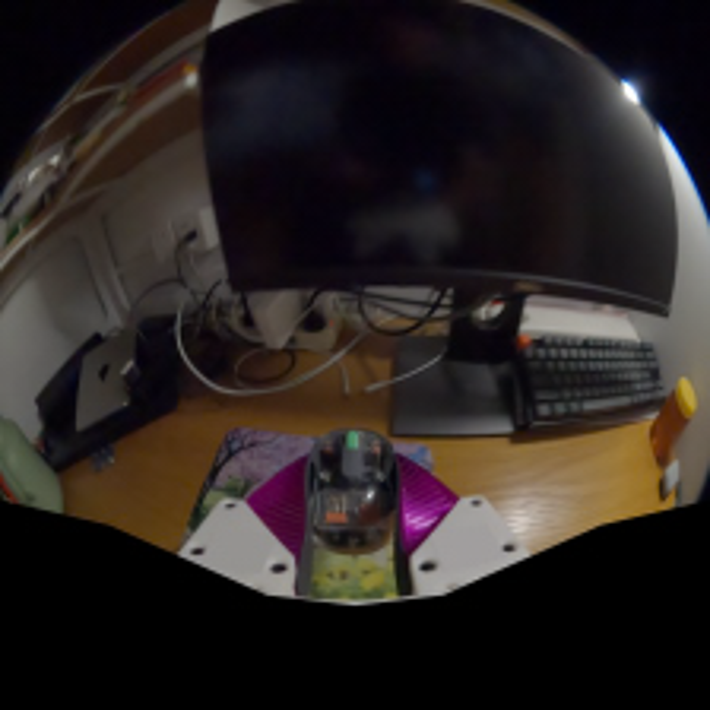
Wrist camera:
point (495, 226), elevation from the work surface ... 9.3 inches.
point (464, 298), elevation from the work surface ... 4.6 inches.
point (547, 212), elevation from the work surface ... 10.1 inches.
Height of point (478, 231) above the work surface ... 9.1 inches.
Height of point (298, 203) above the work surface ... 10.1 inches.
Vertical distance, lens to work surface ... 11.2 inches.
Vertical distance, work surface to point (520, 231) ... 9.2 inches.
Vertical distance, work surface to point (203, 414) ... 0.0 inches.
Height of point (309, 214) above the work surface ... 9.7 inches.
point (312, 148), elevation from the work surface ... 11.9 inches.
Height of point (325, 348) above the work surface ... 0.0 inches.
